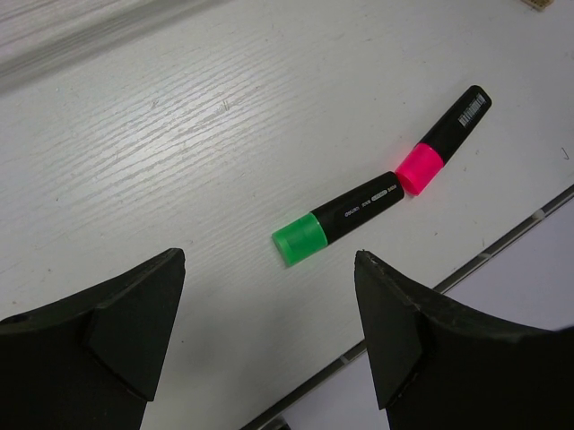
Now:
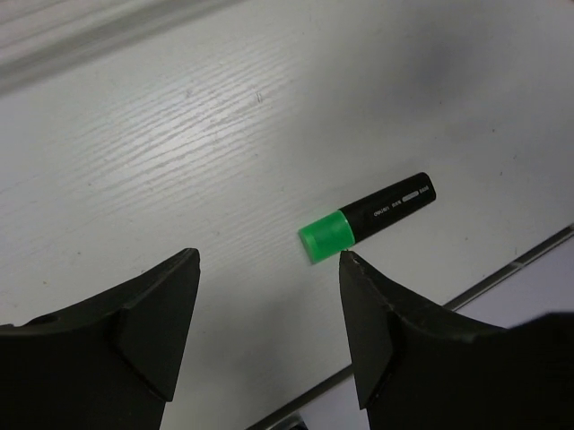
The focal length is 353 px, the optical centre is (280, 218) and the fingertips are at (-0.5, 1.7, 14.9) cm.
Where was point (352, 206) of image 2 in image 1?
[323, 208]
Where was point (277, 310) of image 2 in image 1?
[256, 313]
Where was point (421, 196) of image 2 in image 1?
[390, 195]
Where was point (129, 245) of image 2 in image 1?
[101, 258]
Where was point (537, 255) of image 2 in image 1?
[503, 246]
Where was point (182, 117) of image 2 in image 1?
[149, 128]
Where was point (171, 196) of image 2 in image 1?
[142, 207]
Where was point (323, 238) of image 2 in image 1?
[296, 241]
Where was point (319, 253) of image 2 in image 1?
[293, 257]
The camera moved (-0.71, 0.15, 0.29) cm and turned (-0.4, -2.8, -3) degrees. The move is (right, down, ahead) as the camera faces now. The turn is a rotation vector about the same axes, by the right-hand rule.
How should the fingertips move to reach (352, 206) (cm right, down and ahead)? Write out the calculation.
Match in image 1: (323, 208)
Lens distortion: small, but the parallax is too slight for a reliable depth
Depth ≈ 24.8 cm
Right of the camera = (x - centre x) × depth / focal length = (352 - 280) × 24.8 / 353 = 5.1 cm
Down from the camera = (y - centre y) × depth / focal length = (206 - 218) × 24.8 / 353 = -0.8 cm
From the fingertips = (right, down, depth) - fingertips = (5.1, -0.8, 24.8) - (-0.5, 1.7, 14.9) = (5.6, -2.5, 9.9) cm
Between the fingers? no
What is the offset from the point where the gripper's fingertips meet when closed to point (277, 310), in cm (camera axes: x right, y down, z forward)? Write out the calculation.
Match in image 1: (256, 313)
Lens distortion: small
Without the rotation = (256, 313) rotated by (0.4, 2.8, 3) degrees = (268, 309)
Shift in x = 268 - 277 = -9 px, too small to triangulate
Depth ≈ 25.2 cm
Right of the camera = (x - centre x) × depth / focal length = (277 - 280) × 25.2 / 353 = -0.2 cm
Down from the camera = (y - centre y) × depth / focal length = (310 - 218) × 25.2 / 353 = 6.6 cm
From the fingertips = (right, down, depth) - fingertips = (-0.2, 6.6, 25.2) - (-0.5, 1.7, 14.9) = (0.3, 4.9, 10.3) cm
Between the fingers? no
